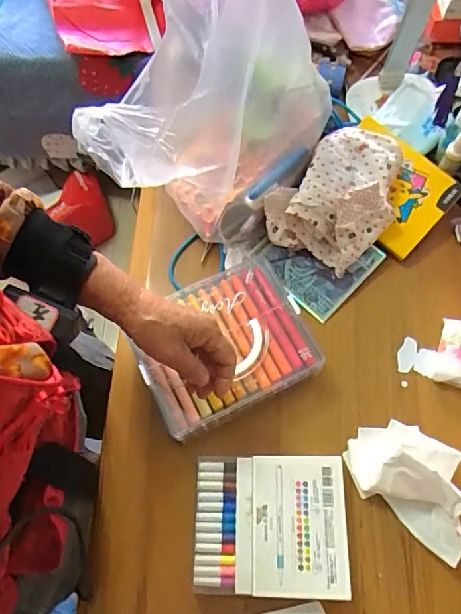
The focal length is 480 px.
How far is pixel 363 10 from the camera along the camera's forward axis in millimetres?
817

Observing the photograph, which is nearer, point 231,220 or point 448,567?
point 448,567

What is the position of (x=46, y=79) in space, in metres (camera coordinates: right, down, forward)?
(-0.477, -0.586, 1.245)

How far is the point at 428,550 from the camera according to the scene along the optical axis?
0.511m

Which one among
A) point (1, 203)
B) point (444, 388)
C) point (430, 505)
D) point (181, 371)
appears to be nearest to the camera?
point (1, 203)

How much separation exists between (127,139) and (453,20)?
618 mm

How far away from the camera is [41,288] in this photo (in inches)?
16.69

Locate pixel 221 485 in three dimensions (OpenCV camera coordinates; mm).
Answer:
(-10, 203, 534)

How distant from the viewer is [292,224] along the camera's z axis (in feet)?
2.070

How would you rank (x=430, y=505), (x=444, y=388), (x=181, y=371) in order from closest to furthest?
1. (x=181, y=371)
2. (x=430, y=505)
3. (x=444, y=388)

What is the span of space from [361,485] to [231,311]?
0.248 metres

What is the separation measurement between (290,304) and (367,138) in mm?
254

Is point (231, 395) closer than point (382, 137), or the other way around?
point (231, 395)

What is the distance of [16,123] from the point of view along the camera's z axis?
1357 mm

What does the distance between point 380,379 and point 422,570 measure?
21.4 cm

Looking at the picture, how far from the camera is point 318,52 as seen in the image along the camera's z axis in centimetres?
80.8

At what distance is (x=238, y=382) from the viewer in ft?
1.780

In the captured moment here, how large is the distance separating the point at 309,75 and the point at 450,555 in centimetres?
56.3

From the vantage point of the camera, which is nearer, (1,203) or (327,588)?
(1,203)

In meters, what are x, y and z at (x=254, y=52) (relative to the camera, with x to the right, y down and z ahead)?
(0.029, -0.303, 0.576)

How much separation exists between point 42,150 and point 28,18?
0.333 meters

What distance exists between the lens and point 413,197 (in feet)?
2.185

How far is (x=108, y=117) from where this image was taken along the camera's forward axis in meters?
0.498
